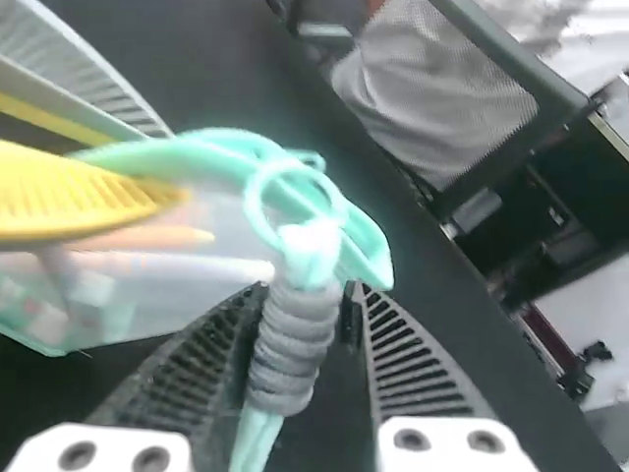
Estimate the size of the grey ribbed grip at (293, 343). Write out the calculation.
True size ≈ 3.4 cm
Opposite edges: (278, 413), (305, 291)
Size in pixels = √((305 - 278)² + (413 - 291)²) = 125 px
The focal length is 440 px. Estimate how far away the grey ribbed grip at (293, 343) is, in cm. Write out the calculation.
Depth = focal length × true size / size in pixels = 440 × 3.4 / 125 = 12.0 cm
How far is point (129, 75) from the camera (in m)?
0.402
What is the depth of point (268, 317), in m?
0.118
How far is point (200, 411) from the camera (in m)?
0.090
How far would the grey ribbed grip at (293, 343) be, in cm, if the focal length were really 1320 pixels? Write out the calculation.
Depth = focal length × true size / size in pixels = 1320 × 3.4 / 125 = 35.9 cm
